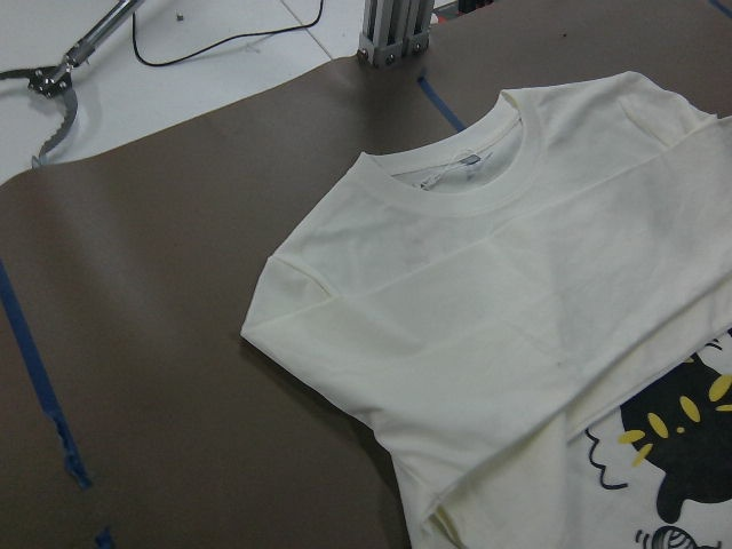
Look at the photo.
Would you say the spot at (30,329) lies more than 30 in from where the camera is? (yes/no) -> no
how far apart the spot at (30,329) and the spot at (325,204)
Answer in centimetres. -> 23.6 cm
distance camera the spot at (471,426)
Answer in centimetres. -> 36.5 cm
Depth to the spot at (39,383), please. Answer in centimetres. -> 35.7 cm
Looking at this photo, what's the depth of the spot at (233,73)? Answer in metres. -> 0.650 m
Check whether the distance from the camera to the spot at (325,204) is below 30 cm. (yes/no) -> no
